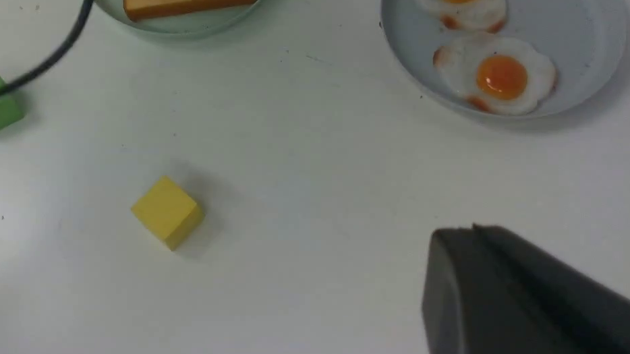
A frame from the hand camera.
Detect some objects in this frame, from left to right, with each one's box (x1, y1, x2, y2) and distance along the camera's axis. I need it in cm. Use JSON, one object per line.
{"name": "yellow cube", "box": [132, 176, 204, 250], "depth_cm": 43.1}
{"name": "fried egg", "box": [433, 32, 557, 115], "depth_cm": 47.9}

